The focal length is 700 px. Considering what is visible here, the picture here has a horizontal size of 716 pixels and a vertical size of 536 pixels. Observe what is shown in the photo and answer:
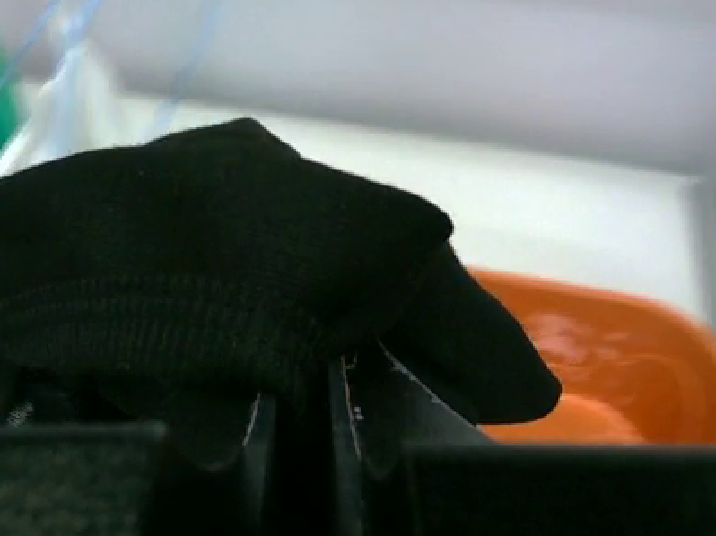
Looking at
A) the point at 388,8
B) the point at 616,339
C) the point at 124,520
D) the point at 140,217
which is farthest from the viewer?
the point at 388,8

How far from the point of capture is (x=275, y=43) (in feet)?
2.684

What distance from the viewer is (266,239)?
0.118 meters

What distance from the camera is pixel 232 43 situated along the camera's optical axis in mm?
830

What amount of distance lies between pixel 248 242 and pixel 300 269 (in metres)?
0.010

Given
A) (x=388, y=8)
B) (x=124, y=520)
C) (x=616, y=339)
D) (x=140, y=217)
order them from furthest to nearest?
(x=388, y=8) > (x=616, y=339) > (x=140, y=217) > (x=124, y=520)

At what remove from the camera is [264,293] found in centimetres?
11.2

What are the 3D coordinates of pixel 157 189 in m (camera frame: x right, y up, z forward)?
(-0.035, 0.014, 0.120)

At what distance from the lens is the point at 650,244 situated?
77.7cm

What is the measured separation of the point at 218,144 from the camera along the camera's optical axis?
0.131 metres

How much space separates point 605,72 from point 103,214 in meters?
0.752

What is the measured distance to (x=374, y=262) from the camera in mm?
122

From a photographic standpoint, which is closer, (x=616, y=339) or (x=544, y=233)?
(x=616, y=339)

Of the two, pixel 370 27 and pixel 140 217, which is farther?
pixel 370 27

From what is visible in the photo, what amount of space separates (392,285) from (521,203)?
0.713 meters

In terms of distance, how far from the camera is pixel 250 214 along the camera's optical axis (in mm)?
120

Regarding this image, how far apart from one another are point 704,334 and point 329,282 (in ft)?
1.566

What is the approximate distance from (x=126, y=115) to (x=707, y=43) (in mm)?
683

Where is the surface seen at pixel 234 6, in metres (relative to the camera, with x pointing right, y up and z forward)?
(-0.144, 0.304, 0.787)

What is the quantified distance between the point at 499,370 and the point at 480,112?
0.732m

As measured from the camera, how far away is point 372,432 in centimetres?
7.7

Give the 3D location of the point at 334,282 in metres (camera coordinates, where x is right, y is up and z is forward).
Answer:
(-0.004, -0.002, 0.117)

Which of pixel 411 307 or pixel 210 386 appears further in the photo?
pixel 411 307
